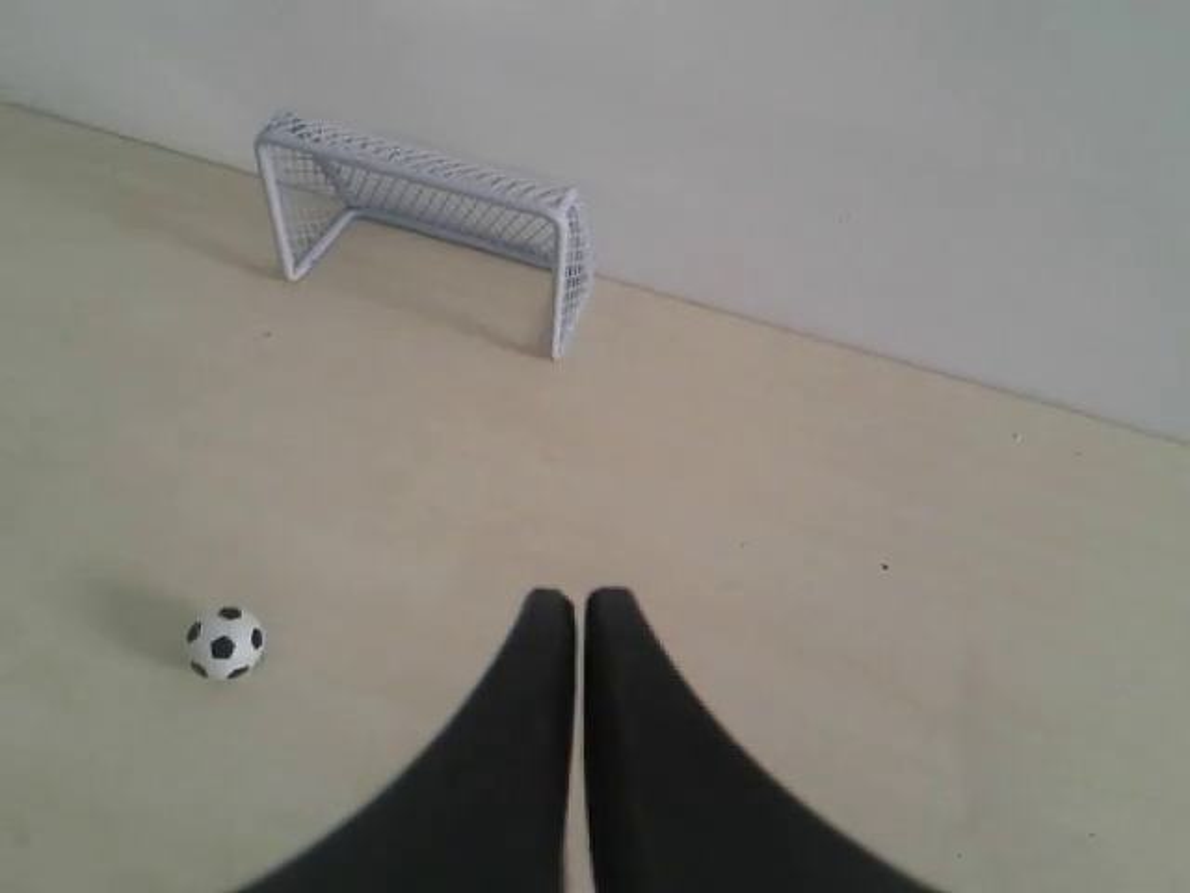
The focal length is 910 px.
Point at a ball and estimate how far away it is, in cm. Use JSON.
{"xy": [225, 640], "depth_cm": 44.0}
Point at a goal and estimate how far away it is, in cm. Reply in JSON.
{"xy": [523, 209], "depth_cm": 52.1}
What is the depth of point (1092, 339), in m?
0.58
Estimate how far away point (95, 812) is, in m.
0.42
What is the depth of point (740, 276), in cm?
63.2
